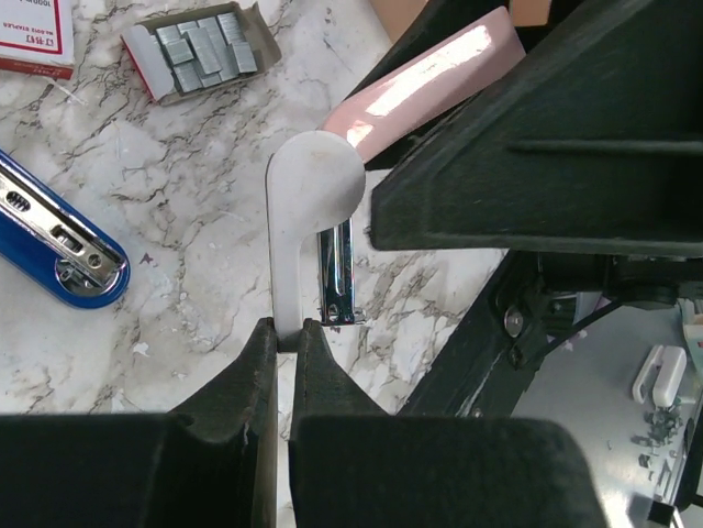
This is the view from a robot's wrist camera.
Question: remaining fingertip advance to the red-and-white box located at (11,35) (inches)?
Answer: 4.9in

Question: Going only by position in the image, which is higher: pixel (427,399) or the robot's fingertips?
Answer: the robot's fingertips

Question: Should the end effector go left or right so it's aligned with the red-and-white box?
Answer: left

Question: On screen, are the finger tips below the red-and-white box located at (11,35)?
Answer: yes

